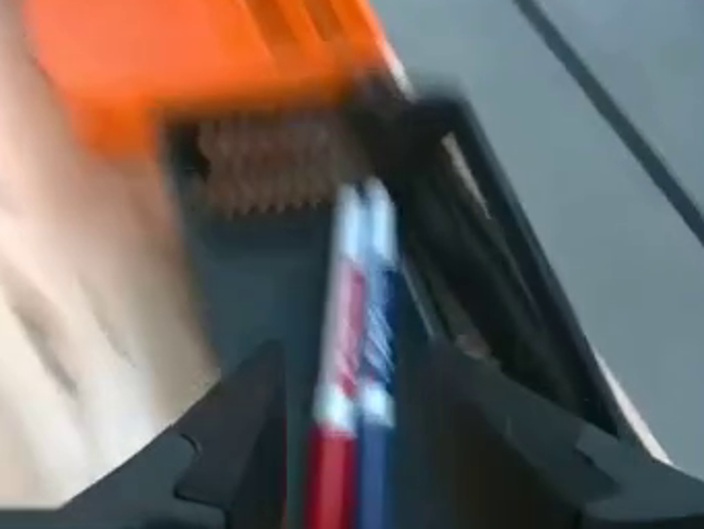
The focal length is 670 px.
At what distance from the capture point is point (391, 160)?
0.249 metres

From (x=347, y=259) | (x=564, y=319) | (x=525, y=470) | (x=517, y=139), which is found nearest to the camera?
(x=525, y=470)

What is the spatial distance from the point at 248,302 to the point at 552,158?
1499 mm

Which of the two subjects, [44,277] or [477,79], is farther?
[477,79]

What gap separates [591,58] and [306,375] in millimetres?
1854

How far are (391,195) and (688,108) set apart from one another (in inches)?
76.00

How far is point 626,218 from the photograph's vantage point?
162.8 cm

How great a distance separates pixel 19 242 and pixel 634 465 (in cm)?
19.8

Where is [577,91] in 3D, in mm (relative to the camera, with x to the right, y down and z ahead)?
(573, -443, 1769)

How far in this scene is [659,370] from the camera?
4.800 feet

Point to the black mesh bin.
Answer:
(455, 244)

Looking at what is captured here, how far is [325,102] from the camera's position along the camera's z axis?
223 millimetres

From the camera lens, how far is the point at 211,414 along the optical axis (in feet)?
0.255

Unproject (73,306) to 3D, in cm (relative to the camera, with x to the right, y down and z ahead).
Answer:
(-9.0, 1.4, 20.8)

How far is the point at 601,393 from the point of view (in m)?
0.215

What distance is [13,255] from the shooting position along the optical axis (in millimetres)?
207

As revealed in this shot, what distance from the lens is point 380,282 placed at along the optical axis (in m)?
0.248

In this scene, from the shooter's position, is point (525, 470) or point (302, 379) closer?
point (525, 470)
